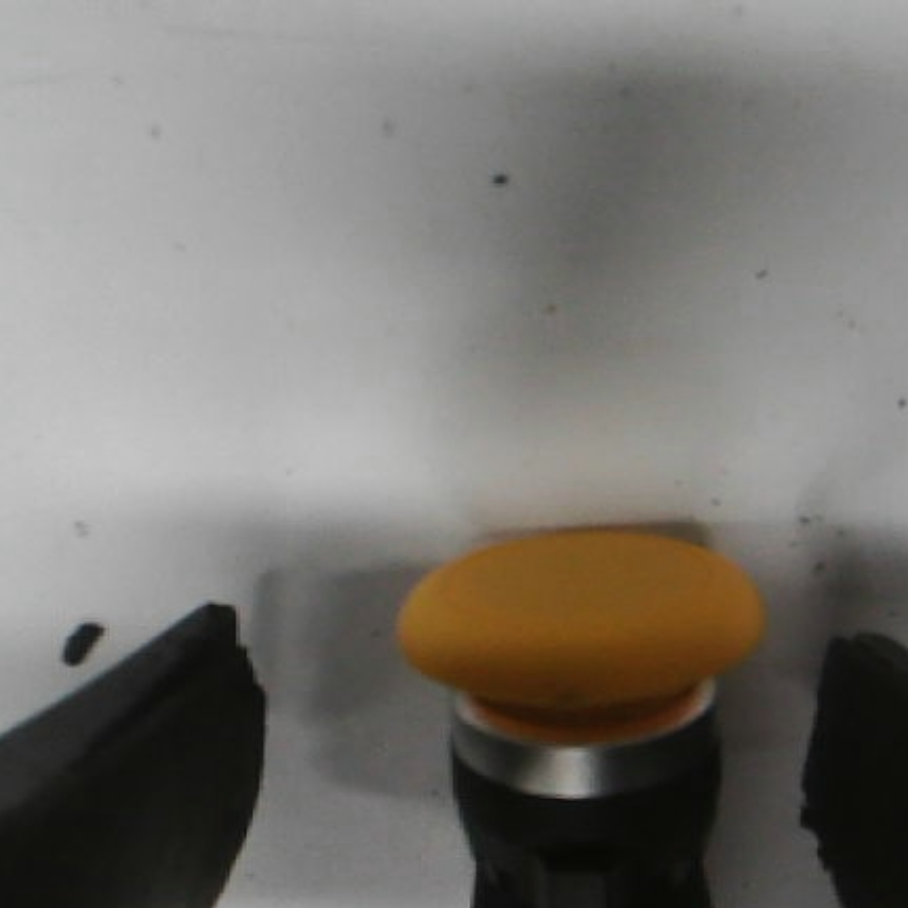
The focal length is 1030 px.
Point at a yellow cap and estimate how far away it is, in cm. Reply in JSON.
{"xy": [582, 620], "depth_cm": 9.6}
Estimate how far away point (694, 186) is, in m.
0.114
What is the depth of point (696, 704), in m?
0.097
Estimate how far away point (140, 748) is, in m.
0.084
